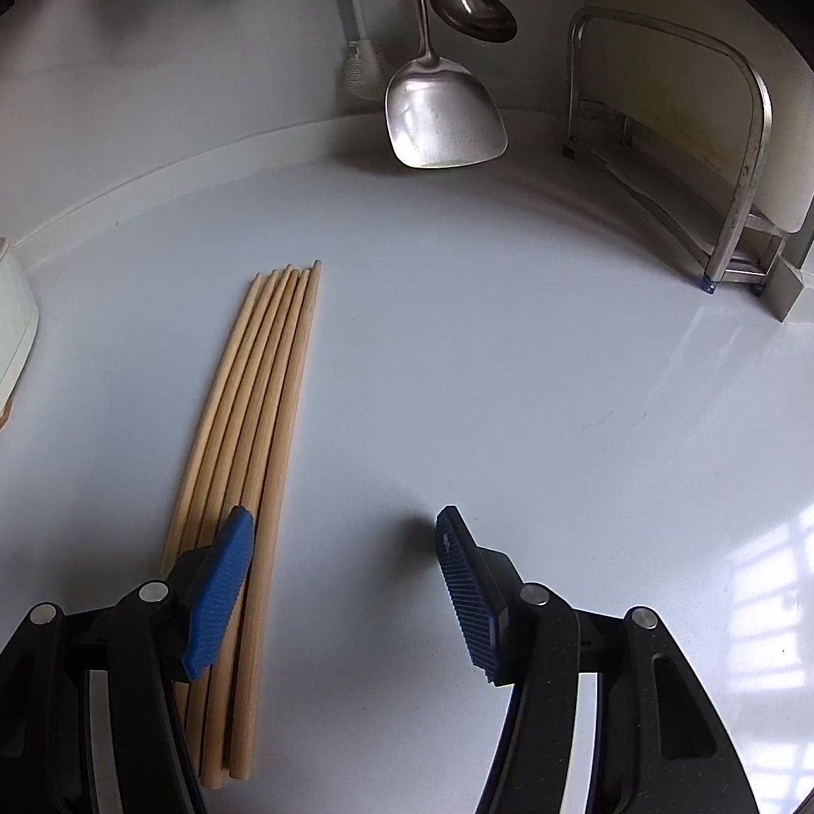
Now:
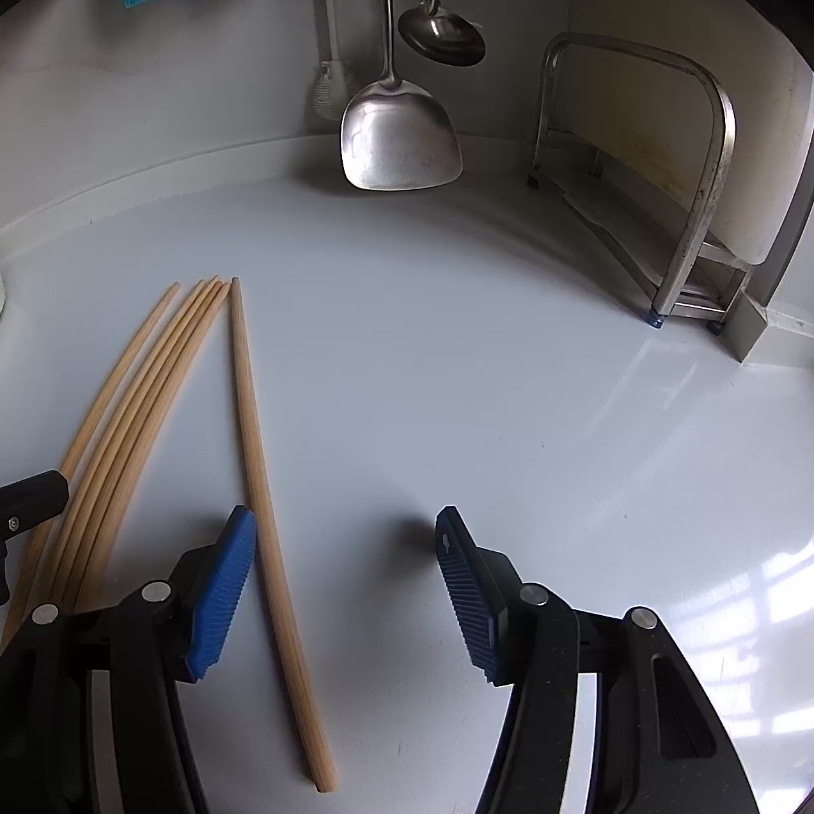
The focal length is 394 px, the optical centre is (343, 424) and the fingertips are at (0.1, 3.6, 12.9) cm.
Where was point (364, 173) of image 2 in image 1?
[413, 152]
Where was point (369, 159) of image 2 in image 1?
[417, 137]
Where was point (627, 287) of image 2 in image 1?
[680, 255]
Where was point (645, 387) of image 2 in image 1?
[693, 355]
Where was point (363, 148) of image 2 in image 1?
[409, 126]
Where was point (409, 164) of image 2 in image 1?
[457, 141]
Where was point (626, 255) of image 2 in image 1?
[677, 226]
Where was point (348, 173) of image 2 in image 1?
[397, 152]
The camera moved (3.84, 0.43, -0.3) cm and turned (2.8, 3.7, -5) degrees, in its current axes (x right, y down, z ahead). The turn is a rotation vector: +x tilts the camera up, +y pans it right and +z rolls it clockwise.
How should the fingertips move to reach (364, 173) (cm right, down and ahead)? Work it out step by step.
In image 1: (413, 152)
Lens distortion: too large to triangulate
Depth ≈ 25.6 cm
Right of the camera ≈ 1.6 cm
Down from the camera ≈ -19.2 cm
Offset = (right, down, depth) − fingertips = (1.6, -19.2, 25.6) − (0.1, 3.6, 12.9) = (1.5, -22.8, 12.7) cm
If I closed now, would that point be between the fingertips? no
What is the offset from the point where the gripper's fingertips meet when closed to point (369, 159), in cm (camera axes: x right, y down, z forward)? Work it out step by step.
In image 1: (417, 137)
Lens distortion: too large to triangulate
Depth ≈ 24.8 cm
Right of the camera ≈ 2.0 cm
Down from the camera ≈ -20.0 cm
Offset = (right, down, depth) − fingertips = (2.0, -20.0, 24.8) − (0.1, 3.6, 12.9) = (1.9, -23.6, 11.9) cm
If I closed now, would that point be between the fingertips? no
